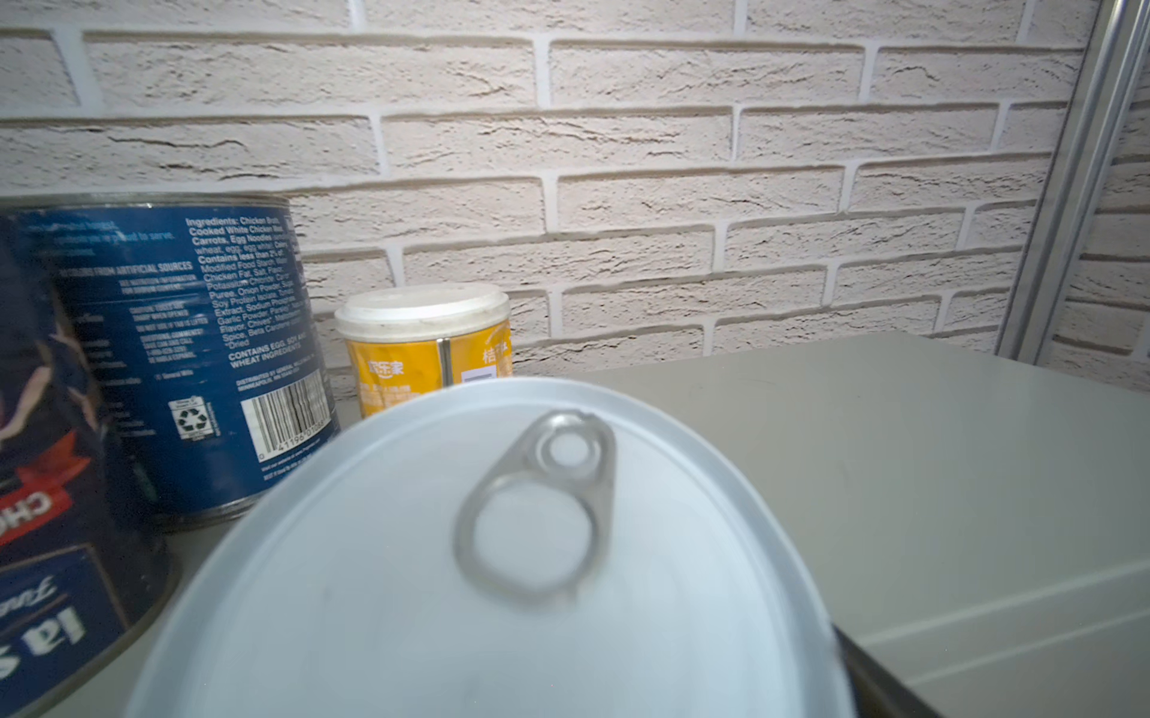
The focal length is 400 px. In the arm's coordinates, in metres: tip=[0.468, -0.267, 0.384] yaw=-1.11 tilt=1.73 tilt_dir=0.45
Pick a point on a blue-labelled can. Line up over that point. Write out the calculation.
Blue-labelled can: pixel (117, 584)
Spot straight below the gripper: (564, 671)
Gap right in the picture ≈ -0.120 m
Gap up in the picture ≈ 0.016 m
Picture right, in the arm's axes = (cos(yaw), sin(yaw)) = (cos(-1.11), sin(-1.11)) = (0.445, -0.896)
Picture up, in the arm's axes = (-sin(yaw), cos(yaw)) = (0.896, 0.445)
Move = gap right × picture right + gap up × picture up = -0.120 × (0.445, -0.896) + 0.016 × (0.896, 0.445) = (-0.039, 0.115) m
Target = tip + move = (0.468, -0.267) + (-0.039, 0.115) = (0.429, -0.152) m
Distance to move = √((-0.039)² + 0.115²) = 0.121 m
Lined up before the move (within 0.02 m)? 0.121 ≥ 0.02, so no
